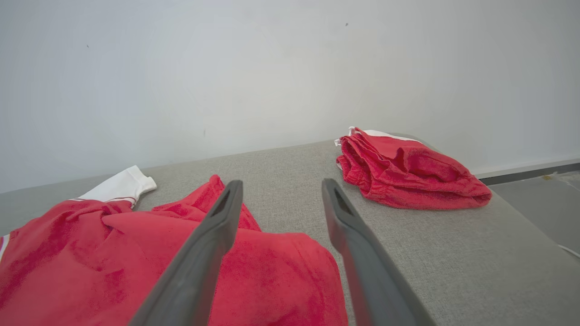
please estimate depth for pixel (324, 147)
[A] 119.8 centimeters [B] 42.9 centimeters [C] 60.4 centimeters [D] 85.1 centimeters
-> B
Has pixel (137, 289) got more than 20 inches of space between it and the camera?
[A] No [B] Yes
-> A
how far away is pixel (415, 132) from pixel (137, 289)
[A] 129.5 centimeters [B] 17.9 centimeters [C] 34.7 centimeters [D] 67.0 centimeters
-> D
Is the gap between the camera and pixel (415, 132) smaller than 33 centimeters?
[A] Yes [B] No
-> B
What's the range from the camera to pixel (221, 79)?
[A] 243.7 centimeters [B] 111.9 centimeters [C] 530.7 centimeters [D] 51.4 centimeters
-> D
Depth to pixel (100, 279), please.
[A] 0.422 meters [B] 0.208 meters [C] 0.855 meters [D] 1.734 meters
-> B
